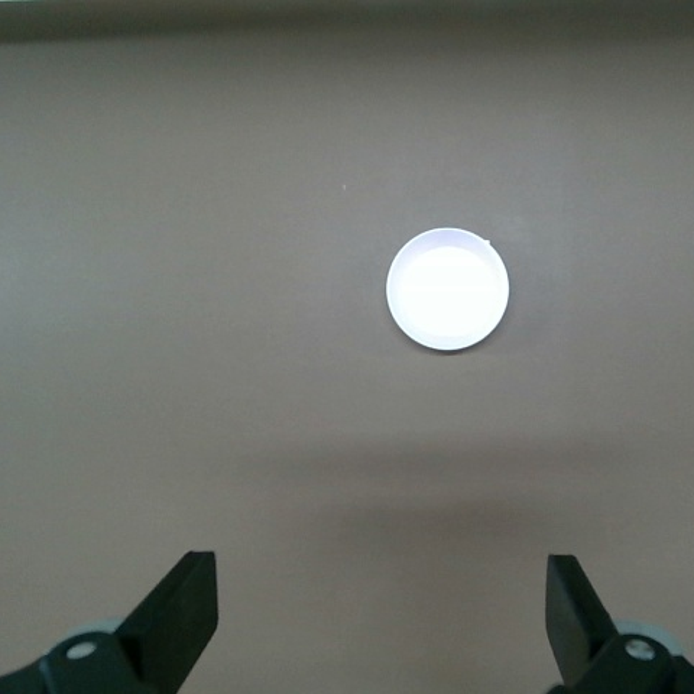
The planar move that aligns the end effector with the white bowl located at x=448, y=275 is 4.0 centimetres right and 10.6 centimetres up.
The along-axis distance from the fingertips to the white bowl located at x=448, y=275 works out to 43.2 centimetres.
